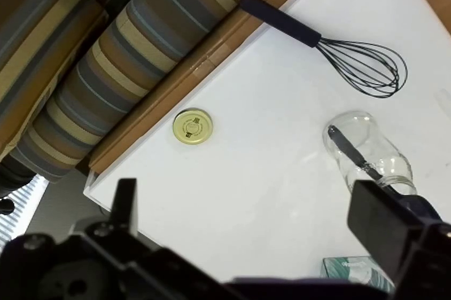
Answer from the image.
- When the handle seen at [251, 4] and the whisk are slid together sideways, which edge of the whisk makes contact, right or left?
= left
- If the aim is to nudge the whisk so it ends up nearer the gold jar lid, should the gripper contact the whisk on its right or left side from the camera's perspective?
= right
